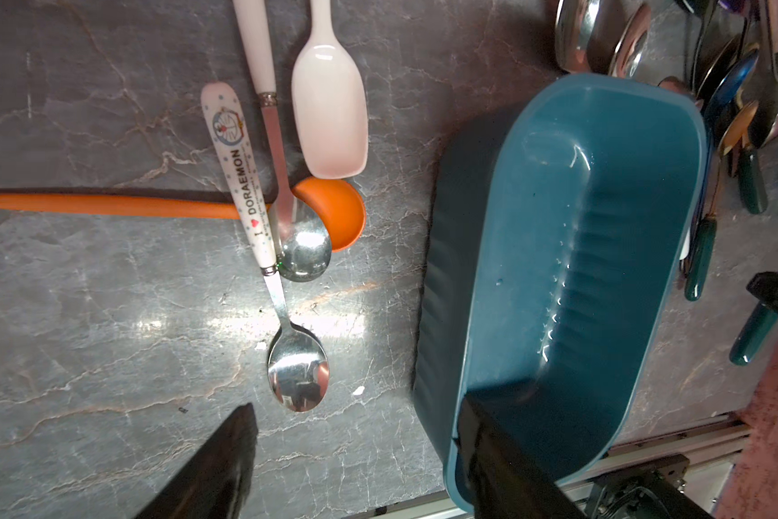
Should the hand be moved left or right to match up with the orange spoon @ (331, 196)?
left
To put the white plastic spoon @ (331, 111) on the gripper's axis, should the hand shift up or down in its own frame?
up
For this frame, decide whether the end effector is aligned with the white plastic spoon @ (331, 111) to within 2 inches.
no
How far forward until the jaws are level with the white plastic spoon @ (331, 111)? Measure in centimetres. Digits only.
10.3
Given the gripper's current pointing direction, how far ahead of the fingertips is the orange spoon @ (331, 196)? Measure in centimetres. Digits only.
9.5
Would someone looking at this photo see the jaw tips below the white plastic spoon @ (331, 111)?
yes
